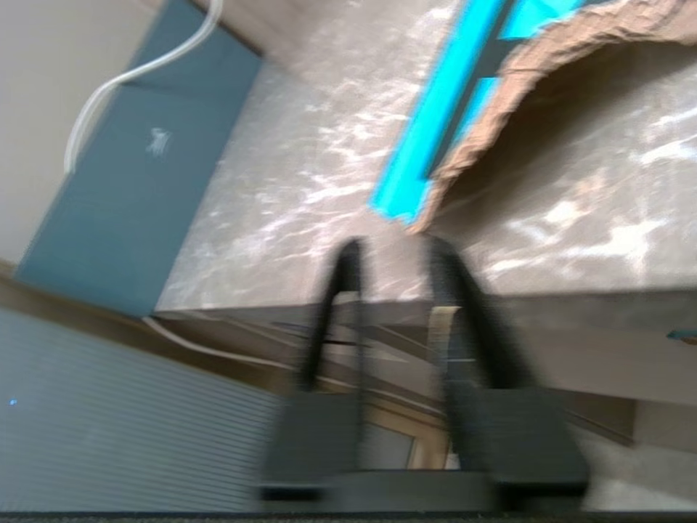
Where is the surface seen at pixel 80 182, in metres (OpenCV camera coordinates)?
(-0.410, -0.121, 0.718)

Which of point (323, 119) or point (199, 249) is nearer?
point (323, 119)

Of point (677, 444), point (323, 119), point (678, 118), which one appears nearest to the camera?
point (678, 118)

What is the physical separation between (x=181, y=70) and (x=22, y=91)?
9.96 inches

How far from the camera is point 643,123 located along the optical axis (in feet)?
0.47

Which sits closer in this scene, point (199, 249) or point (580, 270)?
point (580, 270)

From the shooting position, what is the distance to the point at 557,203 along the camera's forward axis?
0.16m

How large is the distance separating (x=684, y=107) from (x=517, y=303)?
0.08m

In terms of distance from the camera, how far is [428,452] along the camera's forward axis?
116.0cm

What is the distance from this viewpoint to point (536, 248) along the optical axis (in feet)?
0.53

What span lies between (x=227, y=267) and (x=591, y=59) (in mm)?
372

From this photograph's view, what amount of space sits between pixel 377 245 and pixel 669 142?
0.468 ft

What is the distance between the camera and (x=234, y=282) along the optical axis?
1.413ft

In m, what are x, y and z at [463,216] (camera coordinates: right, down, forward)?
(0.050, -0.020, 0.201)

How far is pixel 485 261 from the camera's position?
180 millimetres

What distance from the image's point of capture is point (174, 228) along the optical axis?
78.2 cm

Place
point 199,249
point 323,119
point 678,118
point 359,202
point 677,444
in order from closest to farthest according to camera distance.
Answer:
point 678,118
point 359,202
point 323,119
point 199,249
point 677,444

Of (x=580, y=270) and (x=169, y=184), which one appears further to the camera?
(x=169, y=184)

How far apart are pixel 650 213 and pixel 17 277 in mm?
770

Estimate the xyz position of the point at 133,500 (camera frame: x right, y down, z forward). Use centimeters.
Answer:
(-36.9, 41.1, 79.9)

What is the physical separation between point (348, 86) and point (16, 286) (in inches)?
24.79

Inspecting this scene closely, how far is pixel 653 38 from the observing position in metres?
0.14

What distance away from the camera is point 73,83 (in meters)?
0.79
